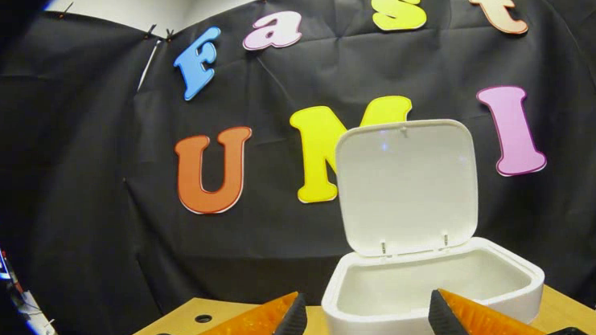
which farther the surface at <160, 158> vs the surface at <453, 207> = surface at <160, 158>
the surface at <477, 85> distance from viewpoint (inches) = 22.2
the surface at <515, 301> → the surface at <160, 158> length (inches) = 37.3
